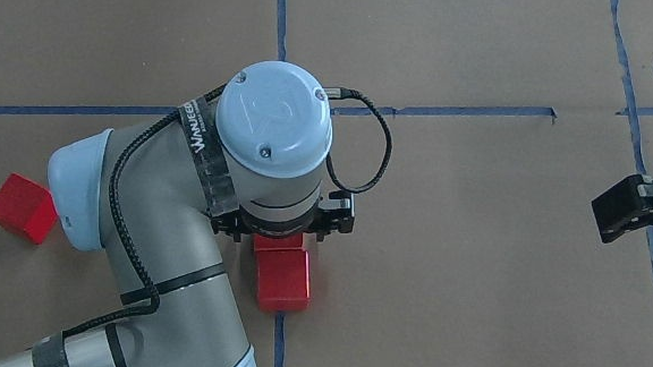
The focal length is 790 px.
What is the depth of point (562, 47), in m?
0.934
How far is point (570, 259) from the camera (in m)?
0.839
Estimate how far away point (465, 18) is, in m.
0.941
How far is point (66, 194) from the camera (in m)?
0.519
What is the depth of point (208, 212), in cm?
55.3
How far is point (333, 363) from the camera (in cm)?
79.7
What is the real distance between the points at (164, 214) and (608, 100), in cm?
59.5
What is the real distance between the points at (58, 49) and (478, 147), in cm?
49.9
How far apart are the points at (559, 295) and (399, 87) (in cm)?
28.8
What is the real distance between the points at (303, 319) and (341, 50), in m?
0.322
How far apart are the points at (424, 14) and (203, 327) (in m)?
0.564
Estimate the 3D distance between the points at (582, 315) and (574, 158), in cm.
17.9
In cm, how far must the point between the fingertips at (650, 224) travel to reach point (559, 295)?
15.4
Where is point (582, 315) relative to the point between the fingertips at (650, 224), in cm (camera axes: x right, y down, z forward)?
-1.6, 9.7, 12.3
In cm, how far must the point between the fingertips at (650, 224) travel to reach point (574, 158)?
20.0
